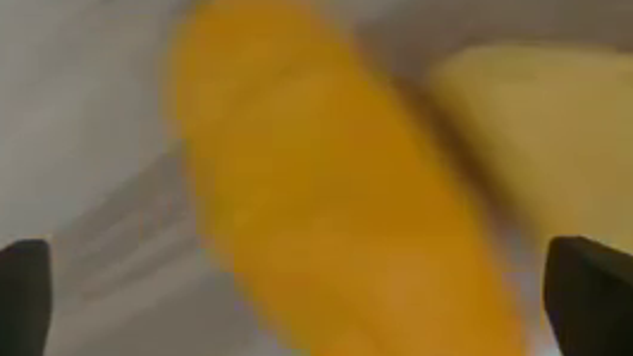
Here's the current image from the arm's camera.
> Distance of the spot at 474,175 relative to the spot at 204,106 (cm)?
6.8
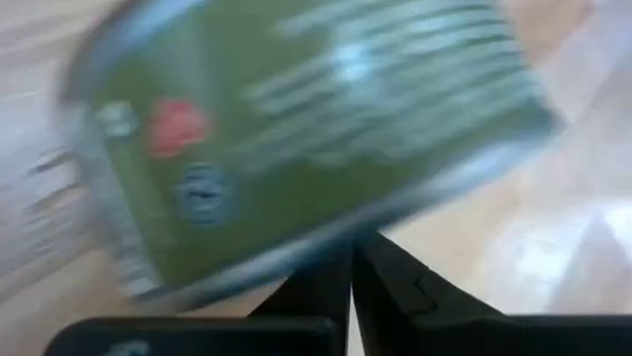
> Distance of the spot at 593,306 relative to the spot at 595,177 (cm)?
7.7
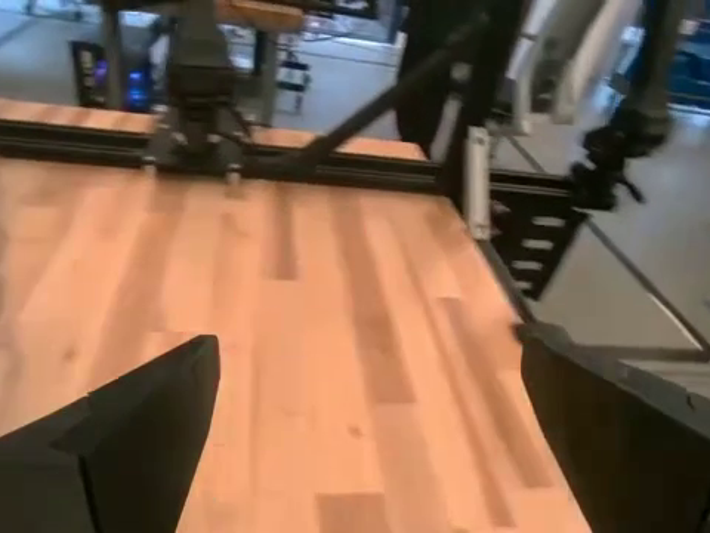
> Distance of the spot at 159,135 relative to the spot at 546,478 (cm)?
60.0
